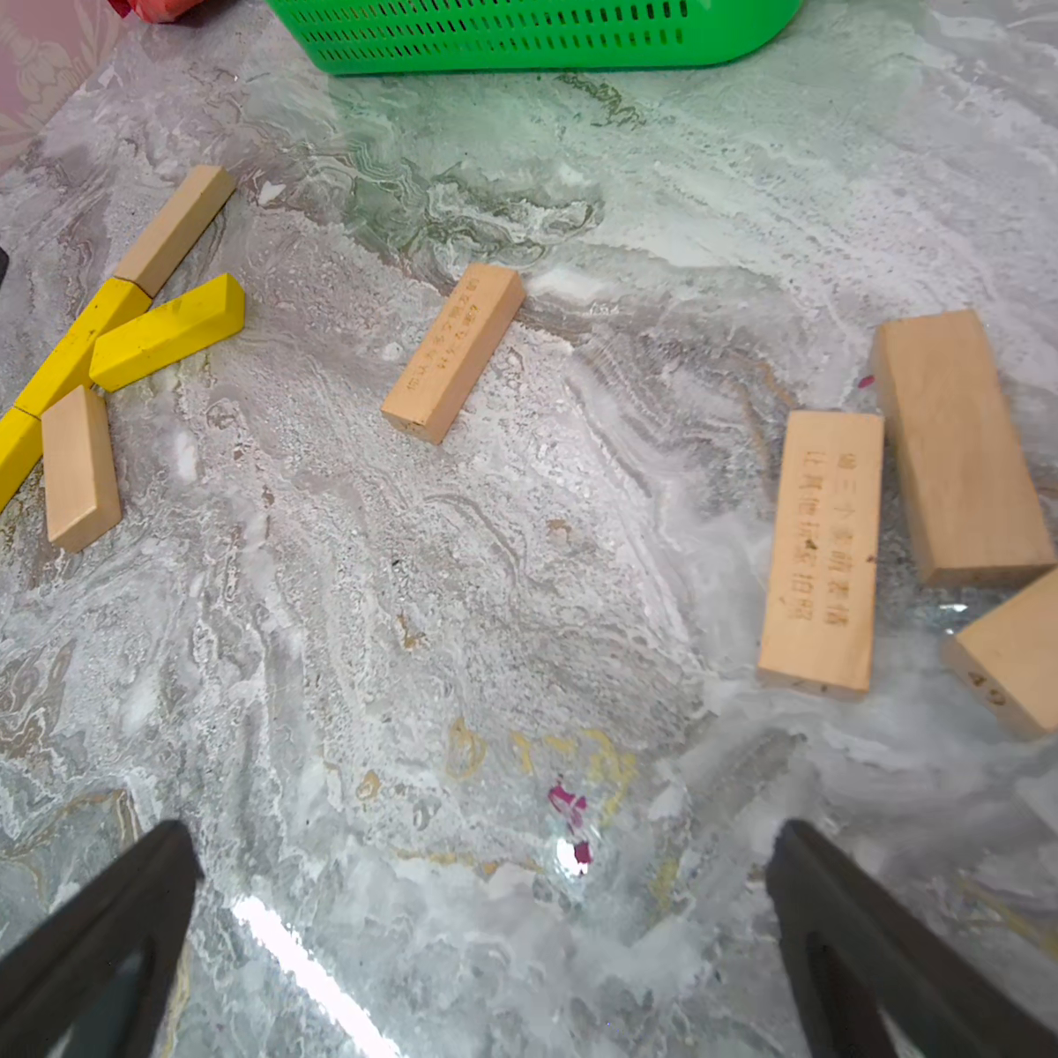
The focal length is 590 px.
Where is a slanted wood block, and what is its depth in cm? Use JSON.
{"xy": [971, 501], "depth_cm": 15.4}
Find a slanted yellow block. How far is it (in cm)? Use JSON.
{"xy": [201, 317], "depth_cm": 31.1}
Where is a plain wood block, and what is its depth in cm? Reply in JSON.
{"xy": [818, 626], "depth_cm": 15.4}
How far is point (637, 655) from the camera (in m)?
0.180
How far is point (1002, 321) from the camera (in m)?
0.183
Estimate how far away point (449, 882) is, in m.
0.171
